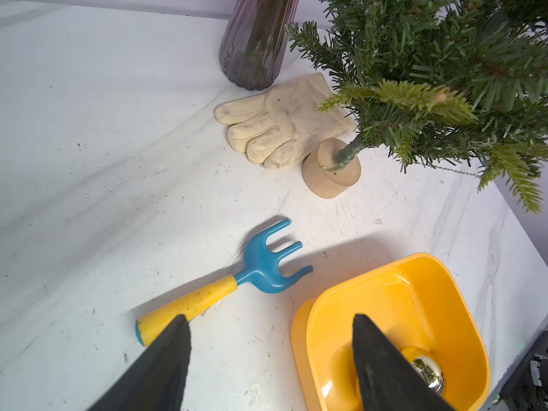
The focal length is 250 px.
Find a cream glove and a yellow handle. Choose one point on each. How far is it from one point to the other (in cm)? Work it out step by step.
Cream glove: pixel (283, 121), depth ≈ 40.5 cm
Yellow handle: pixel (233, 280), depth ≈ 27.5 cm
Gap across the image ≈ 20.8 cm
Depth gap = 40.5 - 27.5 = 13.0 cm
Total distance = sqrt(gap across the image^2 + depth gap^2) = sqrt(20.8^2 + 13.0^2) = 24.5 cm
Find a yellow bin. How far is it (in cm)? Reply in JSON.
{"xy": [309, 314], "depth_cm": 25.0}
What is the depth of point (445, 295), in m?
0.346
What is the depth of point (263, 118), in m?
0.392
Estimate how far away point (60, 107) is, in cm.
29.6
